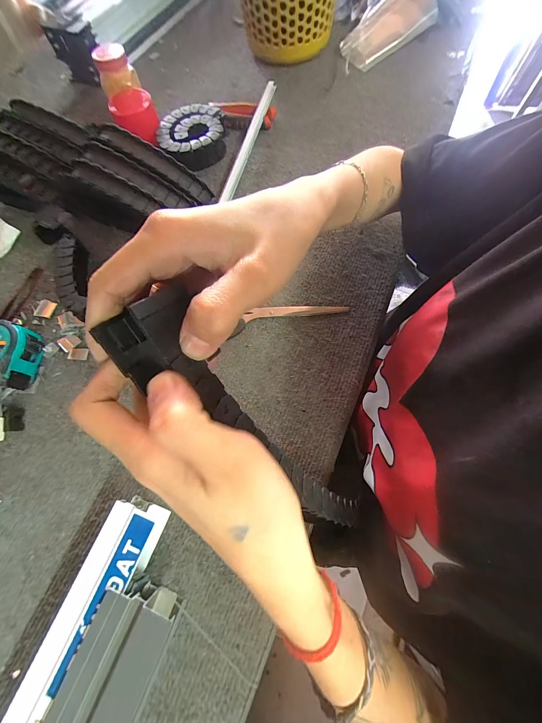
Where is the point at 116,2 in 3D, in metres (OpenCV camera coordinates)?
(-0.278, -0.646, 0.498)

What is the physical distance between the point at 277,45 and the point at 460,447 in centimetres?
64.6

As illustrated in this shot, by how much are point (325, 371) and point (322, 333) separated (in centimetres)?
4.5

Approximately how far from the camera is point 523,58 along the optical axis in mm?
1702

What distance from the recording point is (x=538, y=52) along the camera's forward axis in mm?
1595

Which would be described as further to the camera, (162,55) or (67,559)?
(162,55)

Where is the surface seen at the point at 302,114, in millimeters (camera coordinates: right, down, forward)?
(50, -383, 430)

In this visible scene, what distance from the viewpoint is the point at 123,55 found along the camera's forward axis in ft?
1.246

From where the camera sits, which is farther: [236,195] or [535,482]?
[236,195]

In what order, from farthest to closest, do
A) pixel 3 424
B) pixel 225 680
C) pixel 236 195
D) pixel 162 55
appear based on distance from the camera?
pixel 162 55 > pixel 236 195 > pixel 3 424 > pixel 225 680

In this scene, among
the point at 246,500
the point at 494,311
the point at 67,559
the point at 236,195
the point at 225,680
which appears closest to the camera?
the point at 246,500

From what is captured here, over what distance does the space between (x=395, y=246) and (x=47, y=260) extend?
43.8 centimetres

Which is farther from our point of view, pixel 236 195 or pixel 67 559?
pixel 236 195

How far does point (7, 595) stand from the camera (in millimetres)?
242

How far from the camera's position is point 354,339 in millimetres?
310

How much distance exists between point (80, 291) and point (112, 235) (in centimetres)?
8.3

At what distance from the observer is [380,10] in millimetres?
488

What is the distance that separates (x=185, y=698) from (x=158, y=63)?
0.834m

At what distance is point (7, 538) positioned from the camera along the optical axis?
25.8cm

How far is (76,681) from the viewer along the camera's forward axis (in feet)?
0.642

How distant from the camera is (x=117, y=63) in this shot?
0.380 metres

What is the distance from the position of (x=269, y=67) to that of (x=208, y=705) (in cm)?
82.2

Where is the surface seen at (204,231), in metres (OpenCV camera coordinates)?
(-0.029, -0.056, 0.120)
